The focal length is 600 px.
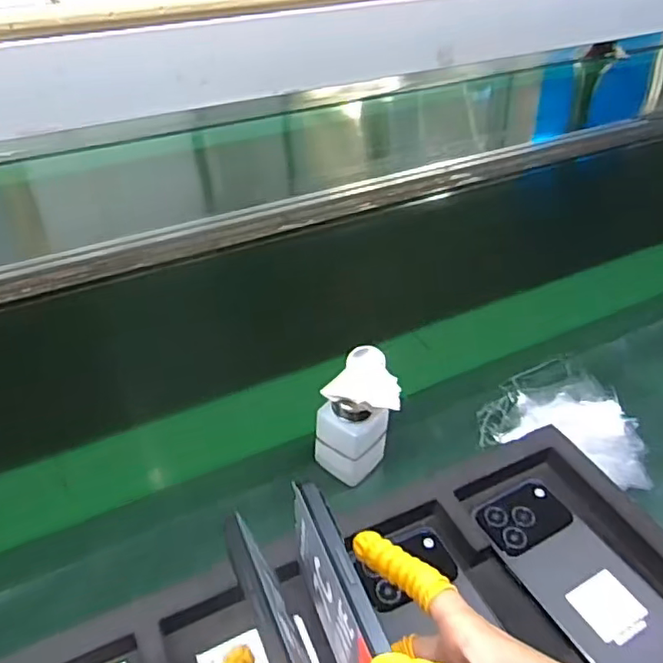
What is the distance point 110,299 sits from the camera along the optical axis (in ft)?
2.774

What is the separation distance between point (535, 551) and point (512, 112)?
6.850 ft

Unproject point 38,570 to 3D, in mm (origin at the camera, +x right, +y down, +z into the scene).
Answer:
(-251, 205, 505)

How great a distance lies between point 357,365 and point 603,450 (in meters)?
0.259

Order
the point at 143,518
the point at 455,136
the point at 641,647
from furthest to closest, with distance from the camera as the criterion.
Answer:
the point at 455,136 → the point at 143,518 → the point at 641,647

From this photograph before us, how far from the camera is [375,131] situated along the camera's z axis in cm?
275.4

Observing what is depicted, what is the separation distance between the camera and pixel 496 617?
39.9 cm

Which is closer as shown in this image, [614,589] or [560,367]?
[614,589]

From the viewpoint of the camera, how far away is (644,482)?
0.551 m

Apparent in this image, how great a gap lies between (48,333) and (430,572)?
66.3 centimetres

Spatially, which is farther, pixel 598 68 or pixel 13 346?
pixel 598 68

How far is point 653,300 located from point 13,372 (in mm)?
838

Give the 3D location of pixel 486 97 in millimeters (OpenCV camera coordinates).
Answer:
(561, -846, 2182)

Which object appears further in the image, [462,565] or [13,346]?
[13,346]

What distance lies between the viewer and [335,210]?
1025 mm

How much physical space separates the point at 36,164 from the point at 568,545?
242.0 centimetres

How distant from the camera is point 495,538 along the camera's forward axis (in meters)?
0.443

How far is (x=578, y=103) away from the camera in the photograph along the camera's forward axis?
1.838 meters

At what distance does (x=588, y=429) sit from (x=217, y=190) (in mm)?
2263

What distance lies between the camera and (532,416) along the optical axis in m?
0.625

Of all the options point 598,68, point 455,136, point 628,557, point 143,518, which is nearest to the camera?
point 628,557

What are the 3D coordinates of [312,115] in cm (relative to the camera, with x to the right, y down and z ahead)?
(-8.8, -97.6, 271.0)

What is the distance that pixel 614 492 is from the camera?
46.3 centimetres
